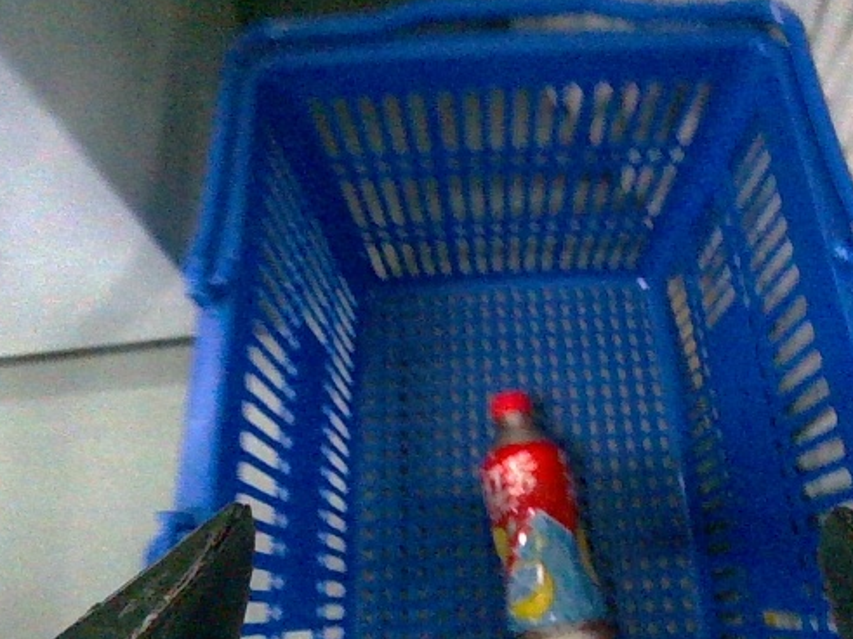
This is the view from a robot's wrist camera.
[request] tool tip to the blue plastic basket @ (x=753, y=351), distance please
(Unit: millimetres) A rough figure will do.
[reply] 356
